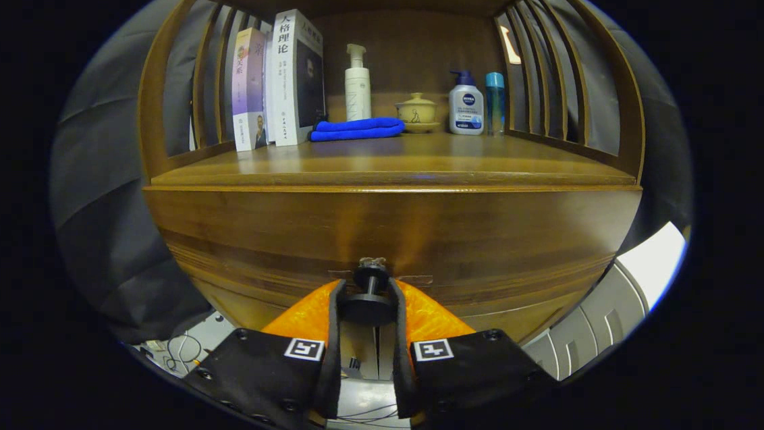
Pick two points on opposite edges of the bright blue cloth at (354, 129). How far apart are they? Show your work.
Physical size ≈ 12.7 cm
Opposite edges: (312, 132), (404, 126)
Apparent size = √((404 - 312)² + (132 - 126)²) = 92 px
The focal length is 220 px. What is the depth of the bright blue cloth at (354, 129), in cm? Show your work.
Distance = focal length × physical size / apparent size = 220 × 12.7 / 92 = 30.4 cm
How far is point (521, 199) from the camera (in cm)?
11.1
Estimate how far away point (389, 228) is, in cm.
12.7
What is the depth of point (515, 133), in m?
0.35
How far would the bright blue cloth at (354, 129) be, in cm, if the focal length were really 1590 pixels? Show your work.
Distance = focal length × physical size / apparent size = 1590 × 12.7 / 92 = 219.5 cm
